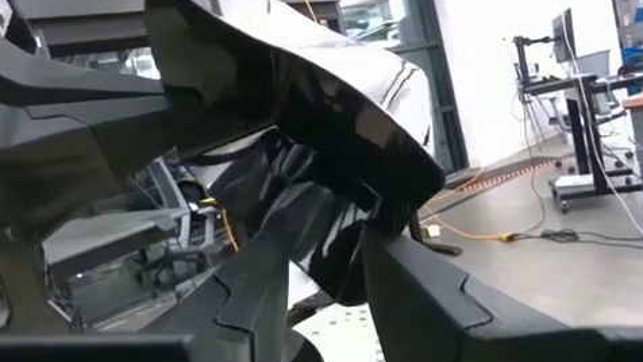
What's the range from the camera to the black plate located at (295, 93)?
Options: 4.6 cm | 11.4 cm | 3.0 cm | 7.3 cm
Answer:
11.4 cm
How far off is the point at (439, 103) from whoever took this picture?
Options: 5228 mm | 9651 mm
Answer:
5228 mm
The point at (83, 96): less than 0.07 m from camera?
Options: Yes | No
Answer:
No
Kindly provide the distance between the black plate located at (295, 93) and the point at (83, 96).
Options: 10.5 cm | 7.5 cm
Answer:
7.5 cm
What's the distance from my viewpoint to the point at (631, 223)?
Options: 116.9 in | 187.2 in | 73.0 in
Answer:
116.9 in
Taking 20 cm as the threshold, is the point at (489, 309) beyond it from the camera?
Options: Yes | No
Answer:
No
